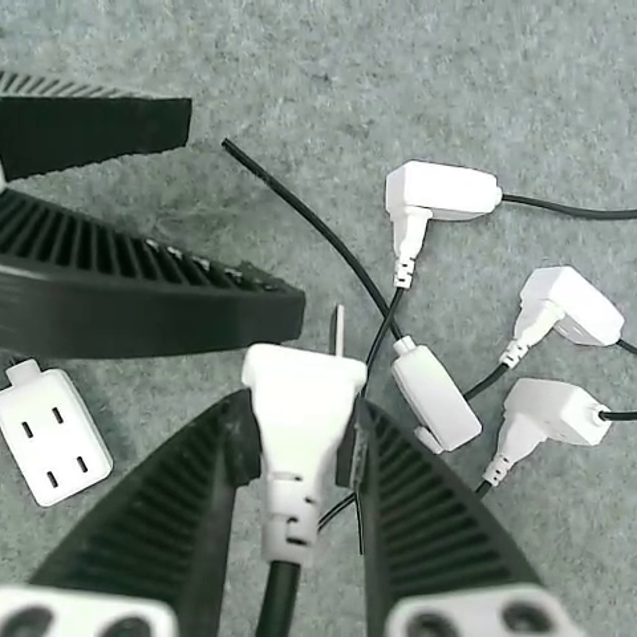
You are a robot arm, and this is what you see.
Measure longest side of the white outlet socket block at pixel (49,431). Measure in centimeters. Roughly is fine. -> 6 centimeters or so.
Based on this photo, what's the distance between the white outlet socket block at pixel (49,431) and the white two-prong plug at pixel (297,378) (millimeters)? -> I get 157 millimeters.
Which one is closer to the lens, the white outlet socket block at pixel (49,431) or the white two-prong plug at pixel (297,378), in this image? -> It's the white two-prong plug.
